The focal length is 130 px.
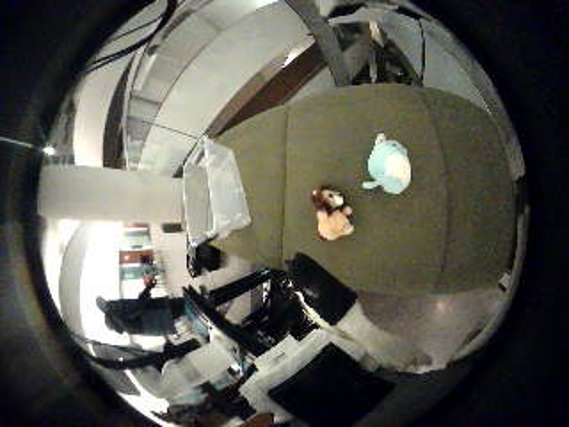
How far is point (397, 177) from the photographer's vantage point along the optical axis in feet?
0.748

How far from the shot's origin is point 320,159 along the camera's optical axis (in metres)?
0.426

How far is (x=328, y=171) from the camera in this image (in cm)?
41.3

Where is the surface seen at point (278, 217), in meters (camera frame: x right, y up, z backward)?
(-0.018, -0.029, -0.510)

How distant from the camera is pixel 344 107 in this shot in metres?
0.376

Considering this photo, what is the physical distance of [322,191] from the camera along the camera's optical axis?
0.348 meters

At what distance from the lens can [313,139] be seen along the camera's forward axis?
439 millimetres

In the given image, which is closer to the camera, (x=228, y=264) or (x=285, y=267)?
(x=285, y=267)

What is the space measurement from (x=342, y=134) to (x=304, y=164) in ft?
0.545

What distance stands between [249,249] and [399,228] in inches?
22.64

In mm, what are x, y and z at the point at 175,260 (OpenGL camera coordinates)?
(-2745, -1282, -2685)

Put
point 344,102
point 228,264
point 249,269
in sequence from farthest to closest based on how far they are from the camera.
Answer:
point 228,264 → point 249,269 → point 344,102

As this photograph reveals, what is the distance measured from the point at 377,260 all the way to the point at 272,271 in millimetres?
482

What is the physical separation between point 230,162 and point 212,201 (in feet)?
0.851

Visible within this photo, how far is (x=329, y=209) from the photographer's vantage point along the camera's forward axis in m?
0.337

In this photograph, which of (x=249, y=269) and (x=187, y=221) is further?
(x=249, y=269)

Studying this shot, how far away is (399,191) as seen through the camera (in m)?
0.259

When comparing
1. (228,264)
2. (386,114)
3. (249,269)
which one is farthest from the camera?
(228,264)

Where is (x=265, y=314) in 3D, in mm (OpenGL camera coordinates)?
(-96, -580, -627)

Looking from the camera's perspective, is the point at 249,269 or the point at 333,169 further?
the point at 249,269

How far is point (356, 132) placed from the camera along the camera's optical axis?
14.22 inches

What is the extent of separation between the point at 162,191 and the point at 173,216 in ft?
1.032

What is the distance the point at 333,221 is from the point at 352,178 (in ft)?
0.510
